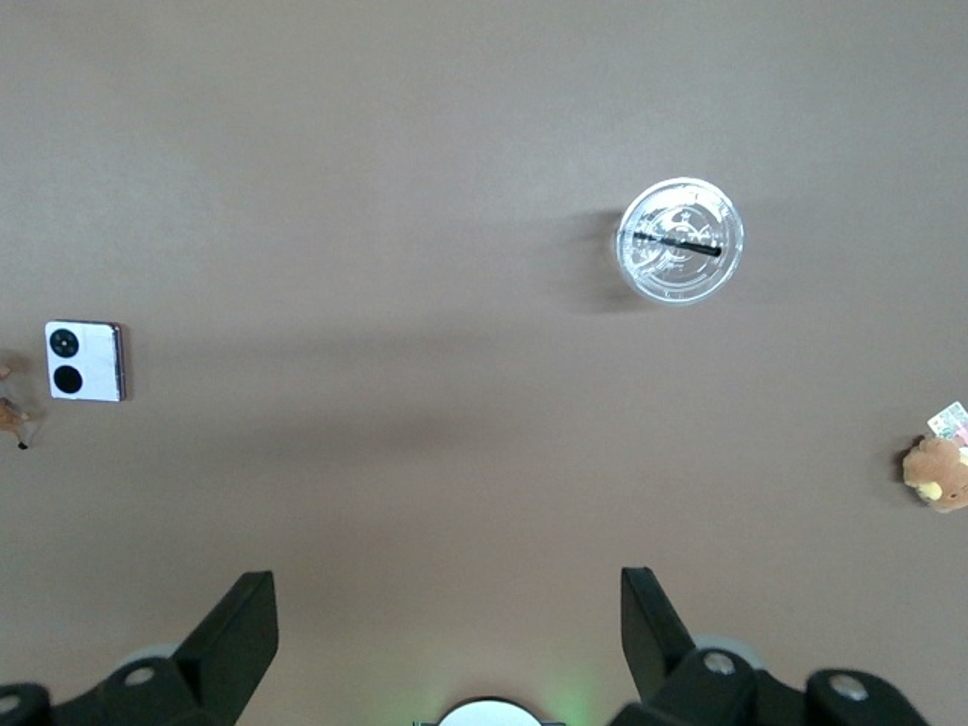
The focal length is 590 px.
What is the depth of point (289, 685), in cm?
71.3
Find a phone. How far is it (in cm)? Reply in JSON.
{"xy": [85, 348], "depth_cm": 61.8}
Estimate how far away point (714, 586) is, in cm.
66.6
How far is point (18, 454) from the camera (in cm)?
66.3
